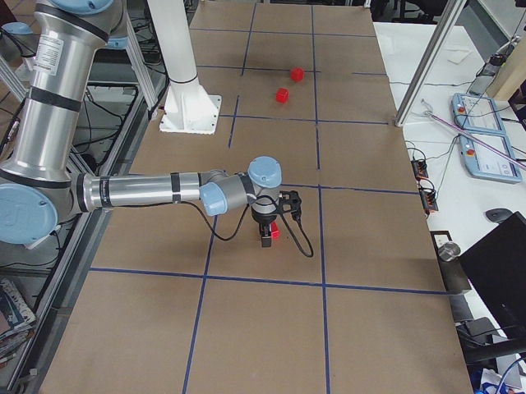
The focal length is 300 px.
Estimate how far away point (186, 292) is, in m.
0.996
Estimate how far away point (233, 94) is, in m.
1.579
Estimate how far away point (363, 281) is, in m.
1.018
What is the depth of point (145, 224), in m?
1.141
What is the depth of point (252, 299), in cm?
97.9
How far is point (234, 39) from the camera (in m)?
1.890
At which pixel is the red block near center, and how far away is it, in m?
(282, 94), 1.518 m
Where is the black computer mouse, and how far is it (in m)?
(497, 215), 1.257 m
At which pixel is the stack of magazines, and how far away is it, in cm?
(17, 321), 152.8 cm
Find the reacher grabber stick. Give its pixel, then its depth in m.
(429, 112), 1.645 m
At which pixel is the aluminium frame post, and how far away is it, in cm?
(452, 14), 101.8 cm
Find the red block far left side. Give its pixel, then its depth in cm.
(297, 73), 162.0 cm
